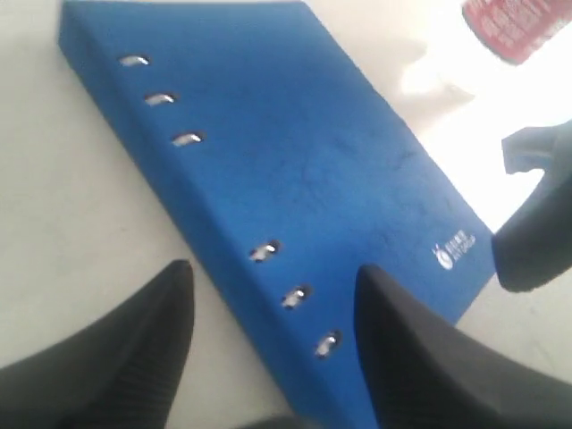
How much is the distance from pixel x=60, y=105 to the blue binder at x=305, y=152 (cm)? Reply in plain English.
Measured in 3D, the distance from pixel x=60, y=105 to the blue binder at x=305, y=152 is 9.7 centimetres.

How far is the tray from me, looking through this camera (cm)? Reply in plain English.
No tray in view, so I can't say.

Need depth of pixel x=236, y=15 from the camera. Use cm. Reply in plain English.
From where the picture was taken, pixel x=236, y=15 is about 19.9 centimetres away.

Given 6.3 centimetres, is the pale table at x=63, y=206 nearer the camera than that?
no

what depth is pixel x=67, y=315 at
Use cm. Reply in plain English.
Seen from the camera, pixel x=67, y=315 lies at a depth of 13.8 centimetres.

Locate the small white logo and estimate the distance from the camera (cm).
x=453, y=250, 19.1 centimetres

